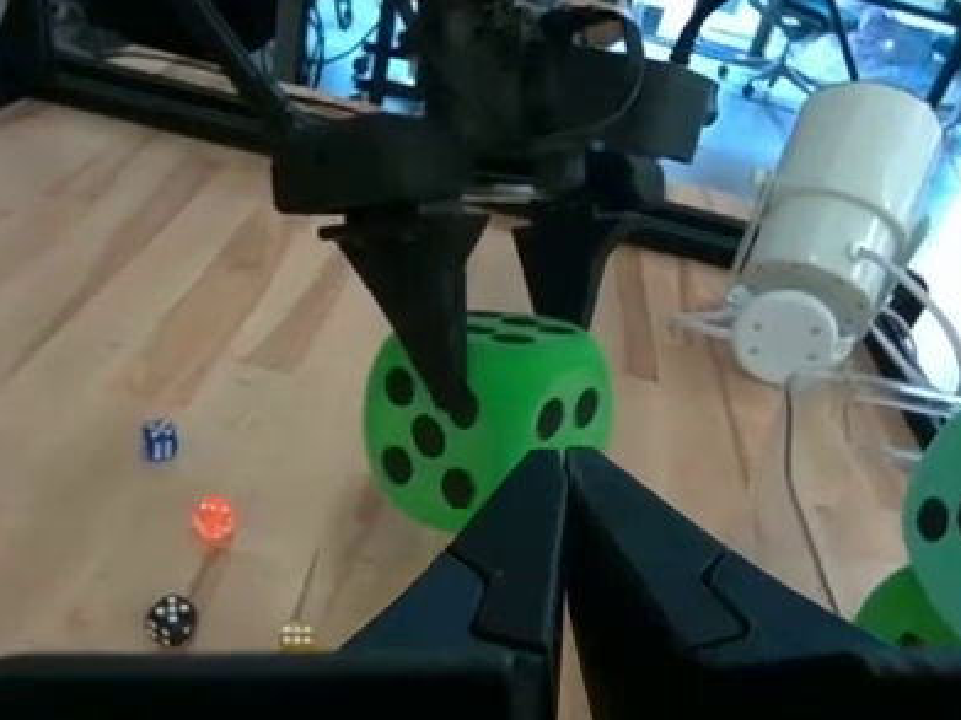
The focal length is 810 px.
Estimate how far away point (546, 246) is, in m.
0.366
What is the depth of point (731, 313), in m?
0.584
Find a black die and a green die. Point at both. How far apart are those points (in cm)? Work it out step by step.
Black die: at (170, 618), depth: about 30.2 cm
Green die: at (443, 460), depth: about 30.9 cm
Difference across the image: about 11.8 cm
Depth difference = 30.9 - 30.2 = 0.7 cm
Straight-line distance = sqrt(difference across the image^2 + depth difference^2) = sqrt(11.8^2 + 0.7^2) = 11.8 cm
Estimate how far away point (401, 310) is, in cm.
28.9
